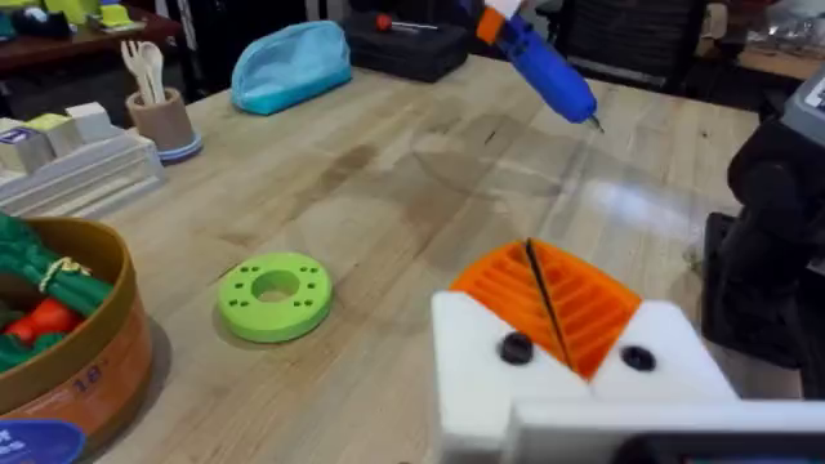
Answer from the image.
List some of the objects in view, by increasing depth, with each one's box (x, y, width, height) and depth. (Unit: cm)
1. brown round bucket: [0, 218, 152, 236]; 25.5 cm
2. red plastic vegetable: [5, 298, 77, 46]; 28.1 cm
3. green ring: [218, 253, 115, 90]; 38.3 cm
4. small box: [0, 126, 54, 49]; 42.3 cm
5. small box: [24, 113, 60, 44]; 45.3 cm
6. small box: [66, 102, 58, 42]; 47.3 cm
7. brown cup: [126, 88, 69, 64]; 53.7 cm
8. blue pouch: [232, 21, 120, 94]; 69.3 cm
9. black case: [343, 14, 126, 68]; 77.7 cm
10. screwdriver: [376, 14, 62, 20]; 83.9 cm
11. black office chair: [538, 0, 170, 93]; 156.7 cm

